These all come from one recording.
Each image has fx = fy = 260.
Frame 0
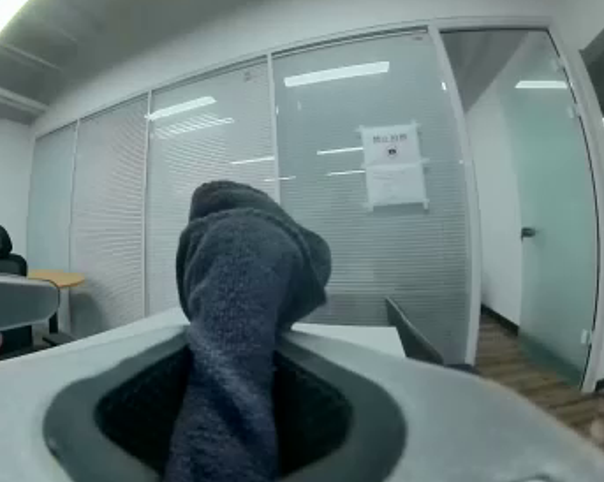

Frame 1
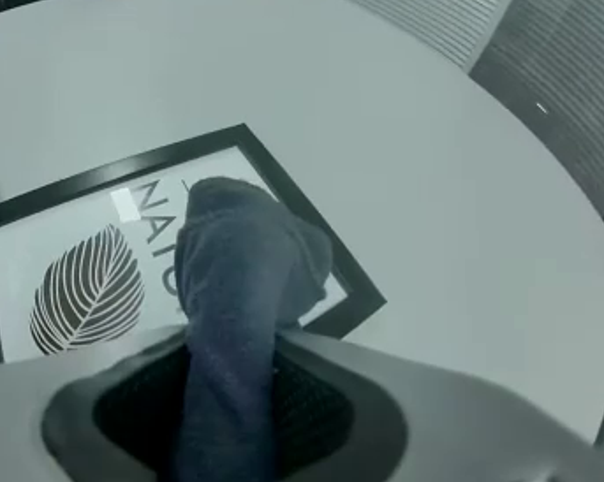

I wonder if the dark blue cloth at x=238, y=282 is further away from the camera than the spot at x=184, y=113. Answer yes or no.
No.
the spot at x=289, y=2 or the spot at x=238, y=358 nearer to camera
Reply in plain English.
Of the spot at x=289, y=2 and the spot at x=238, y=358, the one in front from the camera's view is the spot at x=238, y=358.
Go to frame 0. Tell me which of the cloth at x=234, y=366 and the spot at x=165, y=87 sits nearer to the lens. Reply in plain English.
For the cloth at x=234, y=366 versus the spot at x=165, y=87, closer to the camera is the cloth at x=234, y=366.
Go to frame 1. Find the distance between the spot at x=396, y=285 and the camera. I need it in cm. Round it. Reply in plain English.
The scene depth at the spot at x=396, y=285 is 18 cm.
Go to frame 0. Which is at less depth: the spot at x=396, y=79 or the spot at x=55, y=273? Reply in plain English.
Comparing the spot at x=396, y=79 with the spot at x=55, y=273, the nearer to the camera is the spot at x=396, y=79.
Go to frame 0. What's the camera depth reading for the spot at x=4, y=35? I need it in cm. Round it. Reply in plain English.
Seen from the camera, the spot at x=4, y=35 lies at a depth of 143 cm.
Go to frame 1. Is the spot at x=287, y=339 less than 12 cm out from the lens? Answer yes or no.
Yes.
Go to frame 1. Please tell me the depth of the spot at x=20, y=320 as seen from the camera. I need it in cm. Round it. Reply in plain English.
The distance from the camera to the spot at x=20, y=320 is 9 cm.
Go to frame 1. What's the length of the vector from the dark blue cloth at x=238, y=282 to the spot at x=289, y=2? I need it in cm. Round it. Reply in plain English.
In the real scene, the dark blue cloth at x=238, y=282 and the spot at x=289, y=2 are separated by 59 cm, point to point.
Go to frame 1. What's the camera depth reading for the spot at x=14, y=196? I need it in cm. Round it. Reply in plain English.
The estimated depth of the spot at x=14, y=196 from the camera is 11 cm.
